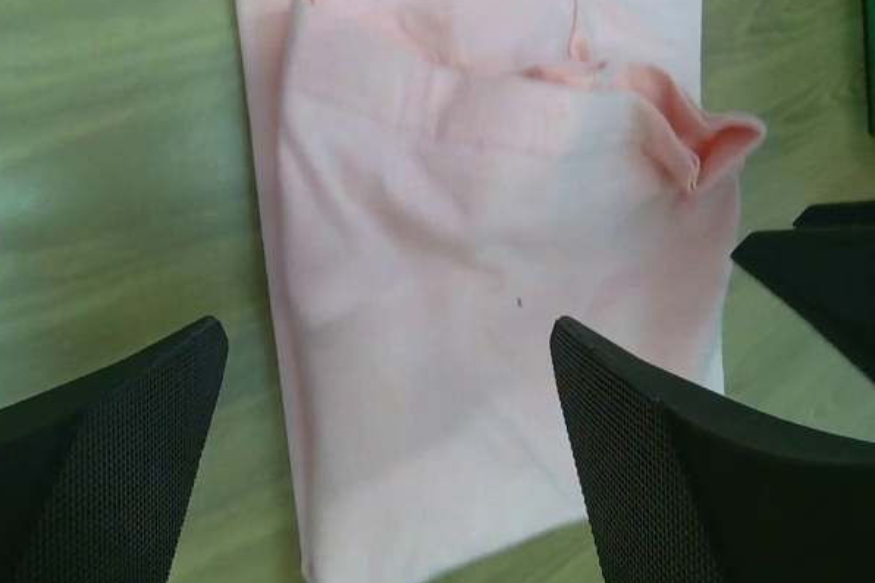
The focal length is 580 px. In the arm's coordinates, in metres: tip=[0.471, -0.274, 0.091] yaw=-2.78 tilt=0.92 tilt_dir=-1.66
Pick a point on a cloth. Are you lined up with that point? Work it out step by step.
Cloth: at (491, 157)
Spot straight below the gripper: (299, 296)
Gap right in the image ≈ 0.080 m
Gap up in the image ≈ 0.052 m
Image right, in the arm's axes = (cos(yaw), sin(yaw)) = (cos(-2.78), sin(-2.78)) = (-0.935, -0.354)
Image up, in the arm's axes = (-sin(yaw), cos(yaw)) = (0.354, -0.935)
Move = gap right × image right + gap up × image up = 0.080 × (-0.935, -0.354) + 0.052 × (0.354, -0.935) = (-0.056, -0.077) m
New position = tip + move = (0.471, -0.274) + (-0.056, -0.077) = (0.415, -0.351) m
Distance to move = √((-0.056)² + (-0.077)²) = 0.095 m
Lined up (within 0.02 m)? 0.095 ≥ 0.02, so no
